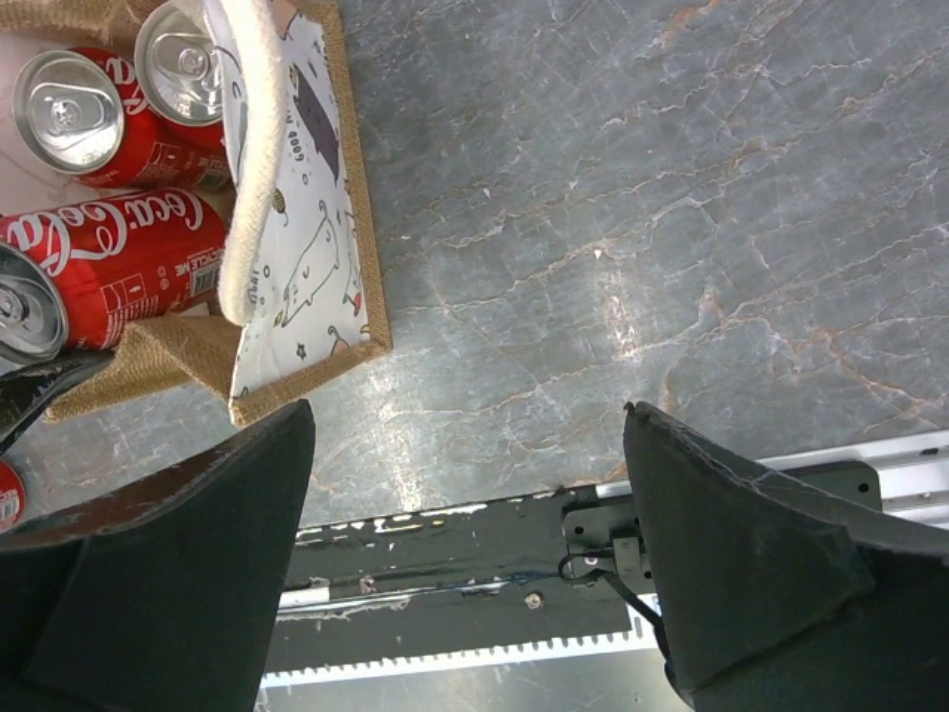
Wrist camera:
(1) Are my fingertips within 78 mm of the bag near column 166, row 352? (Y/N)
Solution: N
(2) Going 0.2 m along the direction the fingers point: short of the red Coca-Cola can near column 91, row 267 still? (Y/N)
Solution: N
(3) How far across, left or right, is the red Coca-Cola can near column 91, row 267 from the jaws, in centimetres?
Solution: Roughly 15.6 cm to the left for the red Coca-Cola can near column 91, row 267.
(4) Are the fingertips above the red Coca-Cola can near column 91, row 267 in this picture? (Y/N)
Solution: N.
